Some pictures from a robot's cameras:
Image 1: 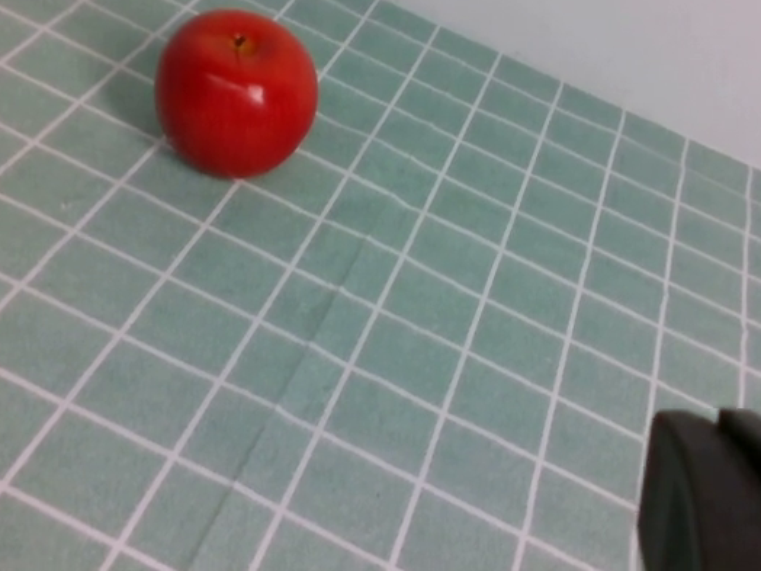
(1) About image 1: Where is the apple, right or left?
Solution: left
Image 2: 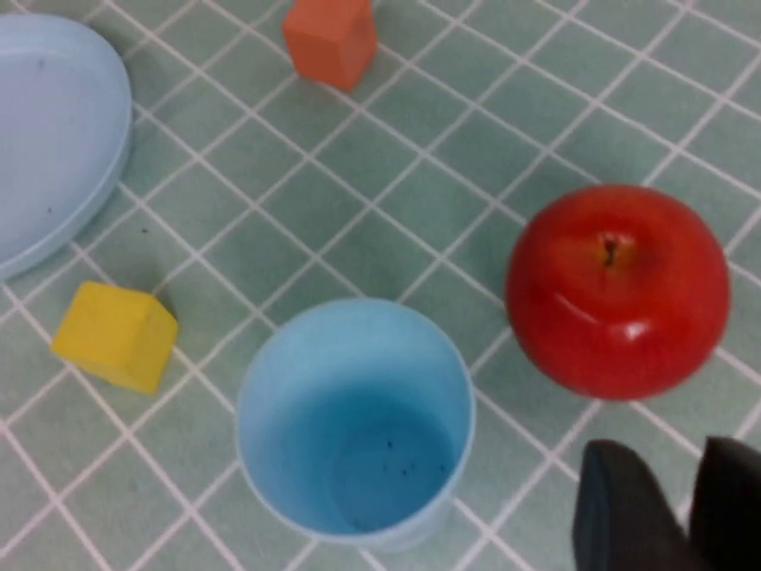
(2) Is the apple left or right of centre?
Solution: right
